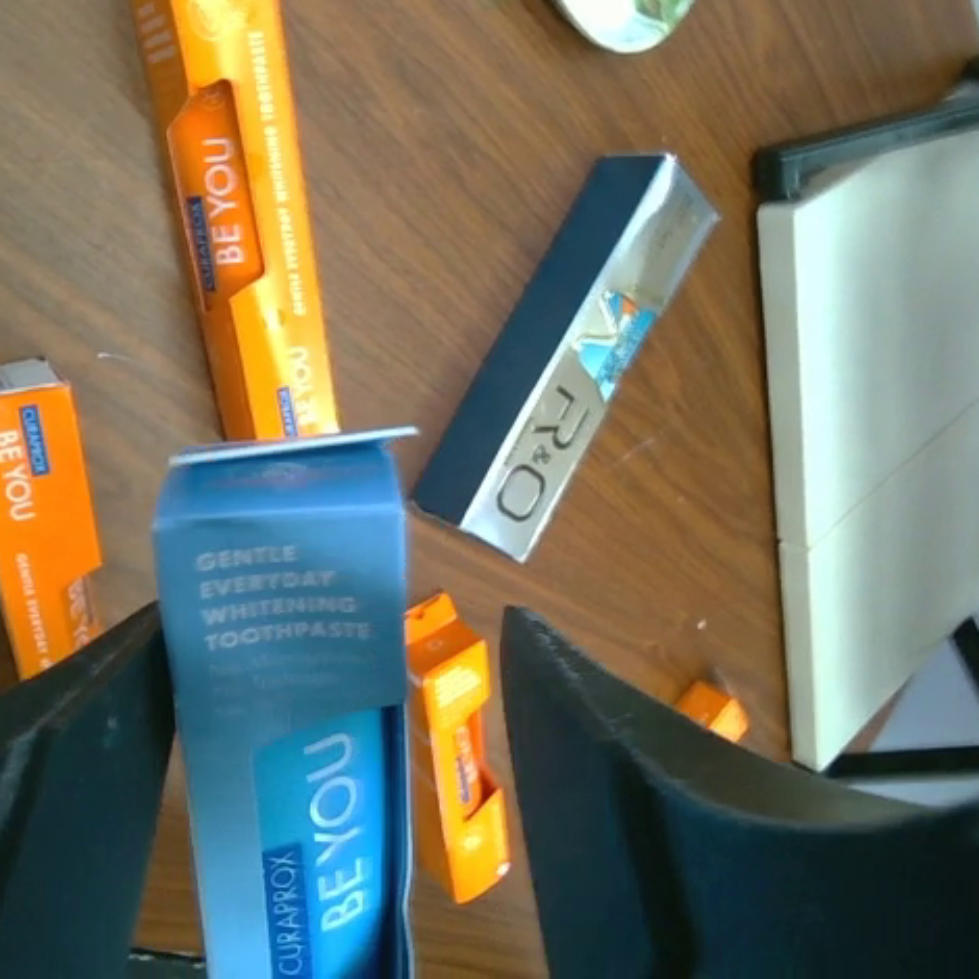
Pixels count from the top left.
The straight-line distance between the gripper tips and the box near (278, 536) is 0.036m.
